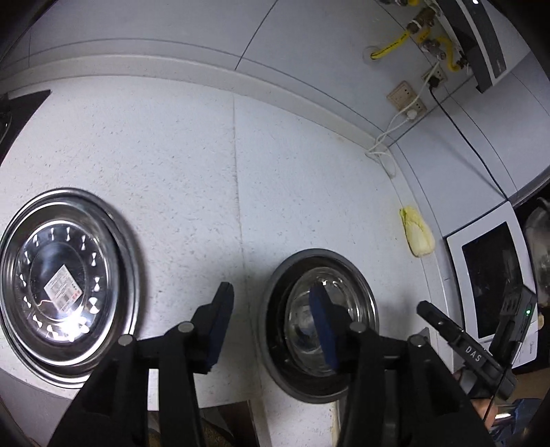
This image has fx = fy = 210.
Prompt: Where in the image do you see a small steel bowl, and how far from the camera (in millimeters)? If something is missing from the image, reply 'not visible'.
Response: column 347, row 299, 270 mm

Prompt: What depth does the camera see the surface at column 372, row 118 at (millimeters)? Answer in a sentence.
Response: The surface at column 372, row 118 lies at roughly 522 mm from the camera.

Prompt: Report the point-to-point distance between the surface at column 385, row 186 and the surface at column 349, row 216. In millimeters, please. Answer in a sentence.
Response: Going straight from the surface at column 385, row 186 to the surface at column 349, row 216 covers 278 mm.

